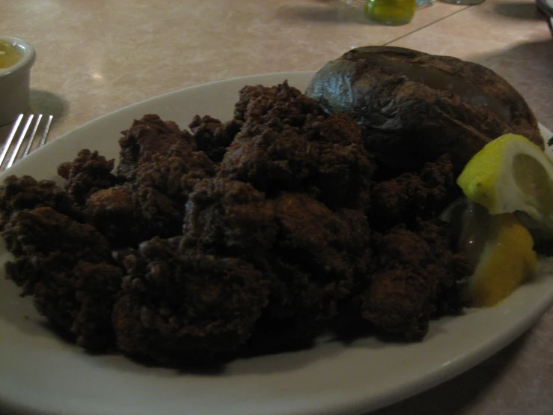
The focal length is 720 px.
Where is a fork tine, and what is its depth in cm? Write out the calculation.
Position in the image: (19, 141)
Edge pixels: (7, 168), (31, 114)
Apparent size = √((31 - 7)² + (168 - 114)²) = 59 px
Actual size ≈ 3.4 cm
Depth = focal length × actual size / apparent size = 720 × 3.4 / 59 = 41.5 cm
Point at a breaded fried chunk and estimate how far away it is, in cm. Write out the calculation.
Position in the image: (186, 303)
Edge pixels: (114, 309), (267, 296)
Apparent size = √((267 - 114)² + (309 - 296)²) = 154 px
Actual size ≈ 5.8 cm
Depth = focal length × actual size / apparent size = 720 × 5.8 / 154 = 27.1 cm
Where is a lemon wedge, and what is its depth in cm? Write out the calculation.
Position in the image: (495, 254)
Edge pixels: (484, 207), (499, 301)
Apparent size = √((499 - 484)² + (301 - 207)²) = 95 px
Actual size ≈ 3.9 cm
Depth = focal length × actual size / apparent size = 720 × 3.9 / 95 = 29.6 cm
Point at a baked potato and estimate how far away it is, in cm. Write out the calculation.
Position in the image: (423, 103)
Edge pixels: (310, 82), (537, 125)
Apparent size = √((537 - 310)² + (125 - 82)²) = 231 px
Actual size ≈ 10.6 cm
Depth = focal length × actual size / apparent size = 720 × 10.6 / 231 = 33.0 cm
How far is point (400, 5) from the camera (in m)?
0.632
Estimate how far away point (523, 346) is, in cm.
31.4
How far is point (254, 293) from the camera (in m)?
0.273
